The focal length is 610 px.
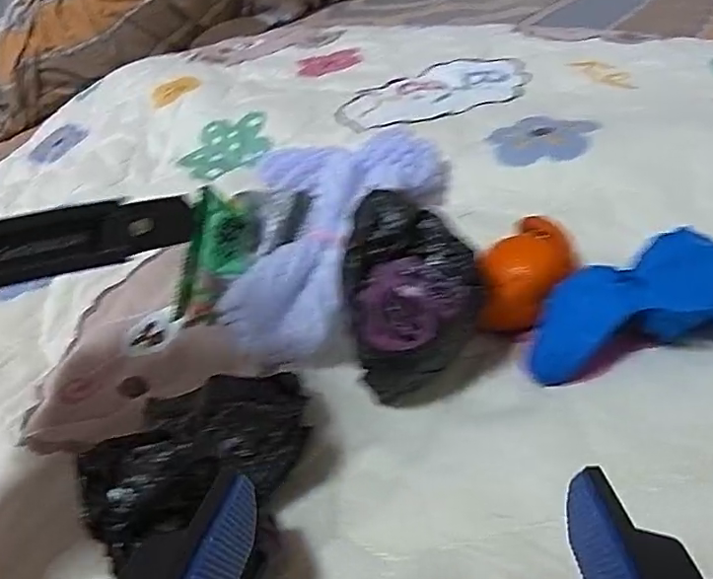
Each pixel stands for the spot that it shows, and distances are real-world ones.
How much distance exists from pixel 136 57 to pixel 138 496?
47.40 inches

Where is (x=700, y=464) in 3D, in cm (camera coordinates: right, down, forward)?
(12.4, 6.3, 18.8)

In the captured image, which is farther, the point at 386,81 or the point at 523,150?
the point at 386,81

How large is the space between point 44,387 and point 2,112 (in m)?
1.042

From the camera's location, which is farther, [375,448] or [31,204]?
[31,204]

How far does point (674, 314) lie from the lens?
0.214 metres

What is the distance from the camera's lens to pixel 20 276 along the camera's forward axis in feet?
0.525

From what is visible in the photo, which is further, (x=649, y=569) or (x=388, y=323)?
(x=388, y=323)

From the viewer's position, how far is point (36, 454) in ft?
0.853

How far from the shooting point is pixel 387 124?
0.476 m

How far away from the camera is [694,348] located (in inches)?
8.86

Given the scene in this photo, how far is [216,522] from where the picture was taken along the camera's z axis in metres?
0.098

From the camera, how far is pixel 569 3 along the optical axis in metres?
0.932

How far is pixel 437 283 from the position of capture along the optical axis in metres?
0.231

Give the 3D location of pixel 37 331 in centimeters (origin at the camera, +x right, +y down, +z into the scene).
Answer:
(-22.0, 2.6, 37.6)

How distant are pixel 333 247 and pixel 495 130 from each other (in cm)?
18.5

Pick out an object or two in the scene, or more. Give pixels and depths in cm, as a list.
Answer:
- blue glove (658,299): 21.7 cm
- orange peel (525,269): 26.6 cm
- black bag (411,289): 23.2 cm

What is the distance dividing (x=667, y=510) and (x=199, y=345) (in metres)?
0.238
